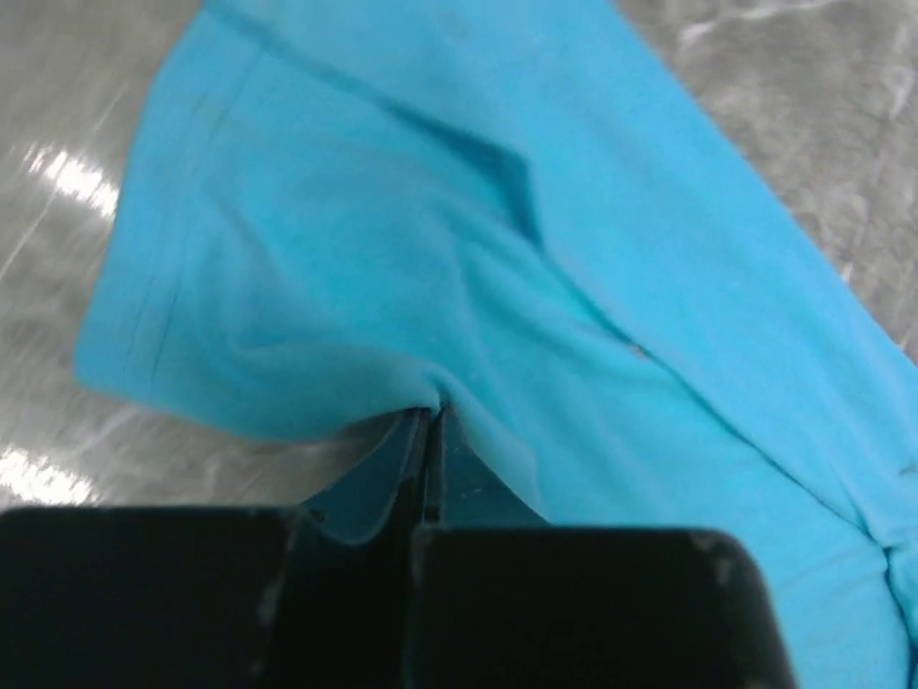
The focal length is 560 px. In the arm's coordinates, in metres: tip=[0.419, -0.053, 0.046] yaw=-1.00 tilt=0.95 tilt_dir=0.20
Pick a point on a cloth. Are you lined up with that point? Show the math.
Cloth: at (469, 204)
Spot straight below the gripper: (397, 403)
Gap right in the image ≈ 0.025 m
Gap up in the image ≈ 0.065 m
Image right, in the arm's axes = (cos(yaw), sin(yaw)) = (cos(-1.00), sin(-1.00)) = (0.540, -0.841)
Image up, in the arm's axes = (-sin(yaw), cos(yaw)) = (0.841, 0.540)
Move = gap right · image right + gap up · image up = 0.025 · (0.540, -0.841) + 0.065 · (0.841, 0.540) = (0.068, 0.014) m
Goal = tip + move = (0.419, -0.053) + (0.068, 0.014) = (0.487, -0.039) m
Length of the move = √(0.068² + 0.014²) = 0.069 m
Lined up (within 0.02 m)? 0.069 ≥ 0.02, so no
